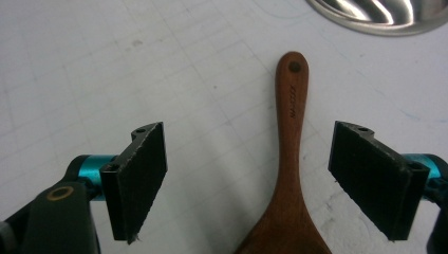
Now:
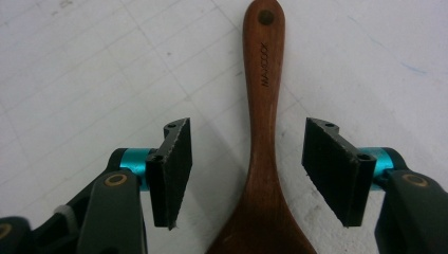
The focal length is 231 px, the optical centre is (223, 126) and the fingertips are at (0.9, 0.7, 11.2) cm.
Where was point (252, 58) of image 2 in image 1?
[283, 95]
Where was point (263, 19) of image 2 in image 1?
[292, 68]
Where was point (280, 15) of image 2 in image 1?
[305, 66]
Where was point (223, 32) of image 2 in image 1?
[259, 74]
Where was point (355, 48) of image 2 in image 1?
[363, 95]
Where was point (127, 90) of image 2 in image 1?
[180, 112]
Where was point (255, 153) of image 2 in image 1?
[283, 168]
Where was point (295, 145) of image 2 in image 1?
[313, 167]
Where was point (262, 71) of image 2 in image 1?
[291, 106]
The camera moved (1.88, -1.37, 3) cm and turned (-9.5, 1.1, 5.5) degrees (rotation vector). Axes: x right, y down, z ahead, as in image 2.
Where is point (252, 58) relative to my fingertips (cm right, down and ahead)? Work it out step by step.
Same point in image 1: (283, 95)
Lens distortion: small
With the camera's turn undone = (283, 95) rotated by (9.5, -1.1, -5.5) degrees = (275, 49)
Parallax in x = 275 − 252 = 23 px
Pixels from centre = 275 − 223 = 52 px
Depth = (focal length × move right − pixels from centre × move ahead) / parallax = (231 × 1.88 − 52 × 3) / 23 = (434.28 − 156) / 23 = 278.28 / 23 = 12.1 cm
Right of the camera = (x − centre x) × depth / focal length = (252 − 223) × 12.1 / 231 = 1.5 cm
Down from the camera = (y − centre y) × depth / focal length = (58 − 126) × 12.1 / 231 = -3.6 cm
Offset = (right, down, depth) − fingertips = (1.5, -3.6, 12.1) − (0.9, 0.7, 11.2) = (0.6, -4.3, 0.9) cm
Between the fingers? no
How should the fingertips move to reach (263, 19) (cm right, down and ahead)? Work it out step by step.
Same point in image 1: (292, 68)
Lens distortion: small
With the camera's turn undone = (292, 68) rotated by (9.5, -1.1, -5.5) degrees = (283, 19)
Parallax in x = 283 − 263 = 20 px
Pixels from centre = 283 − 223 = 60 px
Depth = (focal length × move right − pixels from centre × move ahead) / parallax = (231 × 1.88 − 60 × 3) / 20 = (434.28 − 180) / 20 = 254.28 / 20 = 12.7 cm
Right of the camera = (x − centre x) × depth / focal length = (263 − 223) × 12.7 / 231 = 2.2 cm
Down from the camera = (y − centre y) × depth / focal length = (19 − 126) × 12.7 / 231 = -5.9 cm
Offset = (right, down, depth) − fingertips = (2.2, -5.9, 12.7) − (0.9, 0.7, 11.2) = (1.3, -6.6, 1.5) cm
Between the fingers? no
